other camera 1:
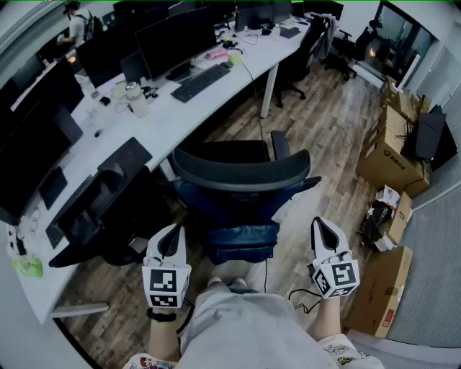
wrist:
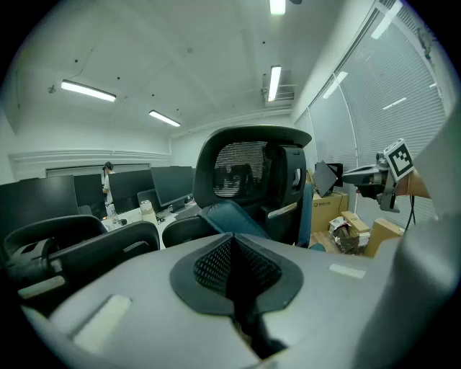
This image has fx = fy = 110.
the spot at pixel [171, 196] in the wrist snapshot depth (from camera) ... 2.7ft
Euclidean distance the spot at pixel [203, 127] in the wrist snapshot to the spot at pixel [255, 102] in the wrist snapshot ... 6.5ft
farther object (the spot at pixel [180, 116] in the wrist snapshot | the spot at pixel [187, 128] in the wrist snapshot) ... The spot at pixel [187, 128] in the wrist snapshot
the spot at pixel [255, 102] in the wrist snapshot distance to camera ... 10.2ft
